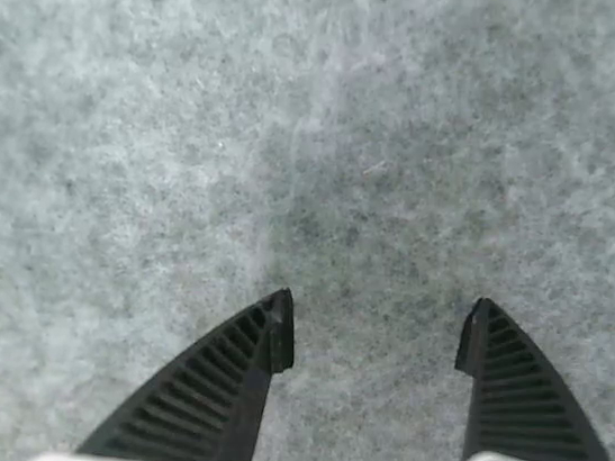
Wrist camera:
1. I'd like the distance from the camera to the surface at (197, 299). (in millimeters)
The surface at (197, 299) sits about 130 millimeters away.
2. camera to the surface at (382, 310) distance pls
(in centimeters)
I'd say 12.6 centimeters.
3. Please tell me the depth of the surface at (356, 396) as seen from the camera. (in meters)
That's 0.130 meters.
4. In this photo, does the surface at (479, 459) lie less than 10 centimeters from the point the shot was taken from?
yes
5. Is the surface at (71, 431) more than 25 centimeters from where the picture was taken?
no
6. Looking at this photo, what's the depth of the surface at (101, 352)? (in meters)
0.134 meters from the camera.
